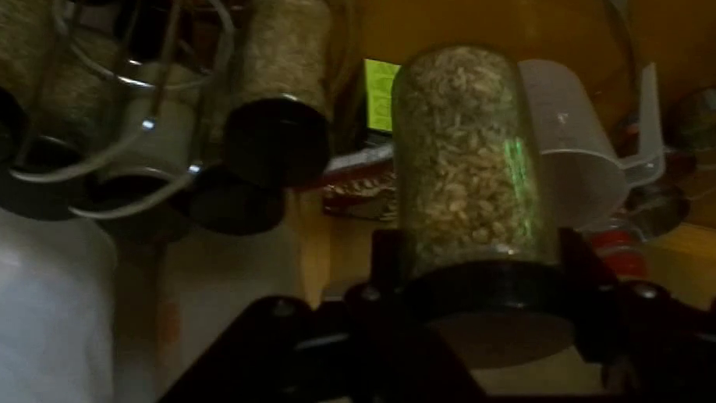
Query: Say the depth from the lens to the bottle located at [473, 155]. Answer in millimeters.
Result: 143 mm
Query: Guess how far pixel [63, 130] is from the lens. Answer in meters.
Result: 0.228 m
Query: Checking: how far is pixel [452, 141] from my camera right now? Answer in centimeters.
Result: 14.6 cm
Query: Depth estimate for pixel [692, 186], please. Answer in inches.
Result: 25.0 in
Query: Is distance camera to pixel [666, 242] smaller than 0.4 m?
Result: No
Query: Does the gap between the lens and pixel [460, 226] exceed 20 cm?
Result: No
